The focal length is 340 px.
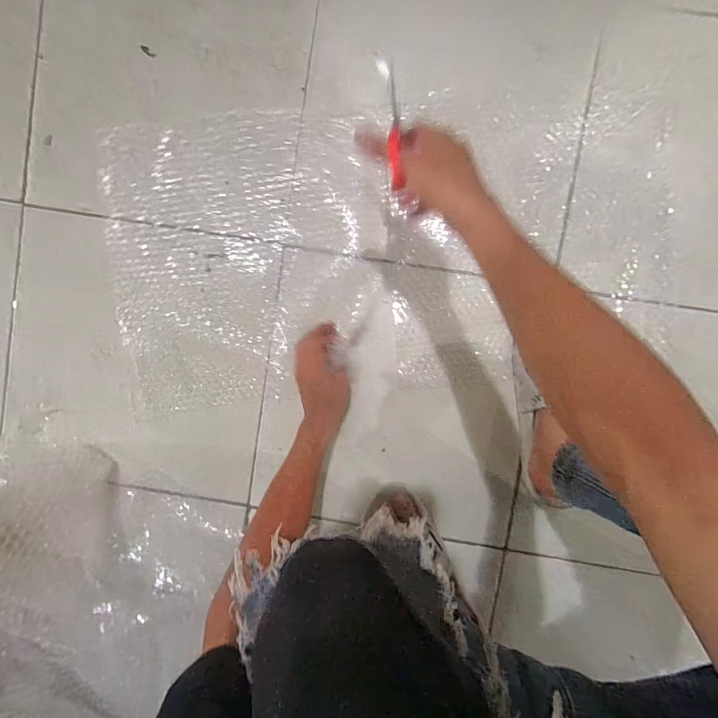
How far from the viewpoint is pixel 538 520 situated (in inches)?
20.72

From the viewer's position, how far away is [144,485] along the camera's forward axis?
507 mm

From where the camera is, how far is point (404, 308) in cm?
50.6

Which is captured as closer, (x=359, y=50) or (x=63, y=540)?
(x=63, y=540)

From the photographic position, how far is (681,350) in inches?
21.06

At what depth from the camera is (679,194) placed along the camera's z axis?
0.50 m

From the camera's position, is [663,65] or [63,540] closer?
[63,540]

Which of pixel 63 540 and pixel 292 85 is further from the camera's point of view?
pixel 292 85

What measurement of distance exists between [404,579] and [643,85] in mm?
692

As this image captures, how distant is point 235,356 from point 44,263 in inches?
12.31

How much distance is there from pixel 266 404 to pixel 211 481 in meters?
0.15

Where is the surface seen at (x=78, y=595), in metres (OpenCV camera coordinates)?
(-0.370, 0.313, 0.426)

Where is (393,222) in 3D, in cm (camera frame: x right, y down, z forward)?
(4.7, -19.4, 50.4)

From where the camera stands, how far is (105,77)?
0.49 metres

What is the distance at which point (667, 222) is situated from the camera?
0.51 meters

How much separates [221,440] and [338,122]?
19.57 inches

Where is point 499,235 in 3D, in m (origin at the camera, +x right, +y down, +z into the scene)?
(0.111, -0.097, 0.282)

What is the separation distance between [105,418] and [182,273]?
0.25 metres

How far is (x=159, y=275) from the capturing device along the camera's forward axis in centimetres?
50.3

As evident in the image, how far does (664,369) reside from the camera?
228mm

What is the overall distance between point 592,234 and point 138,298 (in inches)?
26.22
